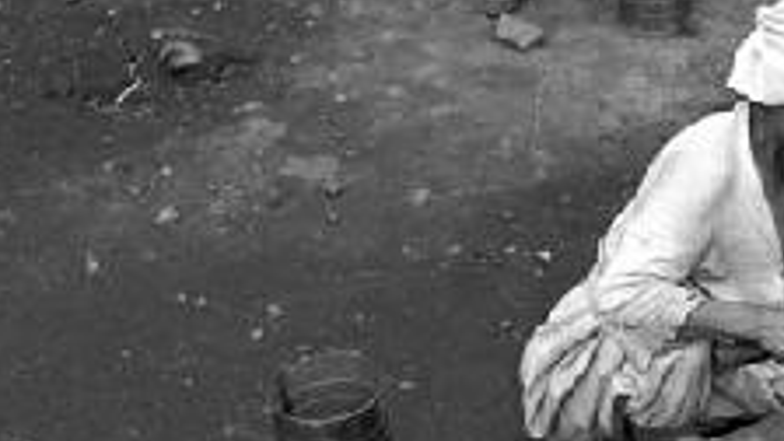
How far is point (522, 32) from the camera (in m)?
8.695
